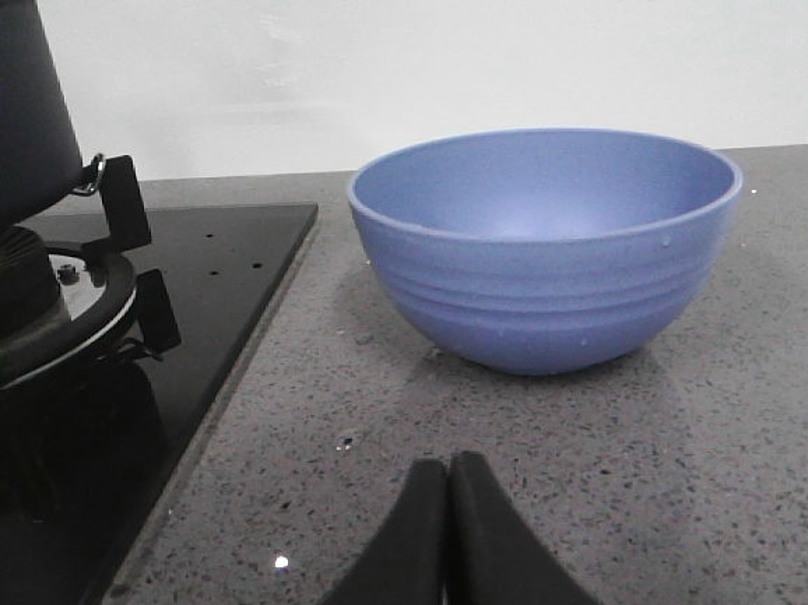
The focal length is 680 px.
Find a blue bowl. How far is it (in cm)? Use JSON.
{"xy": [538, 252], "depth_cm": 20.1}
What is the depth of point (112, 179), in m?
0.36
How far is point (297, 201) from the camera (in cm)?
49.8
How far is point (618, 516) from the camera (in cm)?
20.4
